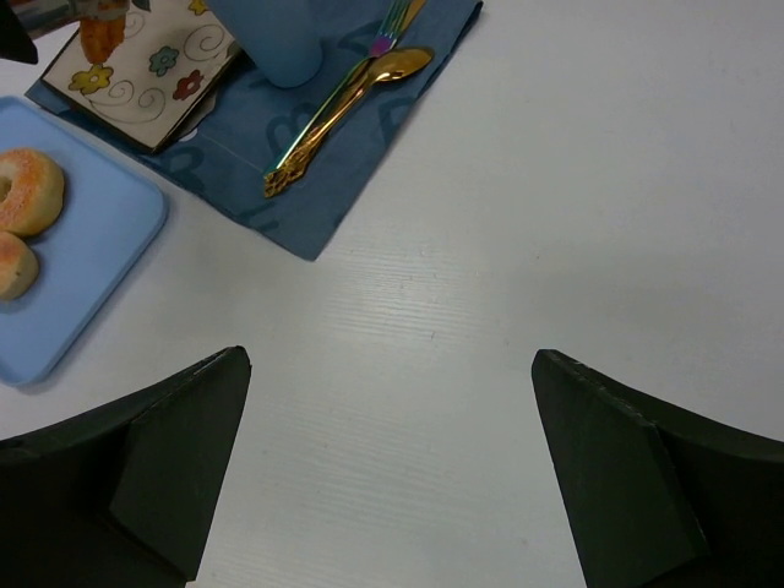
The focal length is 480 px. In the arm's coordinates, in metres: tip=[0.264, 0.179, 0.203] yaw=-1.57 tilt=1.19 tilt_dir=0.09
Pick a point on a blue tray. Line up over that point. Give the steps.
Blue tray: pixel (115, 208)
Going straight down, the gripper lands at: (458, 412)
Offset right in the picture ≈ -0.320 m
Offset up in the picture ≈ 0.196 m
Picture right, in the arm's axes = (cos(yaw), sin(yaw)) = (cos(-1.57), sin(-1.57)) = (0.001, -1.000)
Picture up, in the arm's axes = (-sin(yaw), cos(yaw)) = (1.000, 0.001)
Move = offset right × picture right + offset up × picture up = -0.320 × (0.001, -1.000) + 0.196 × (1.000, 0.001) = (0.196, 0.320) m
Goal = tip + move = (0.264, 0.179) + (0.196, 0.320) = (0.460, 0.499) m
Length of the move = √(0.196² + 0.320²) = 0.375 m
Already lined up (within 0.02 m)? 0.375 ≥ 0.02, so no
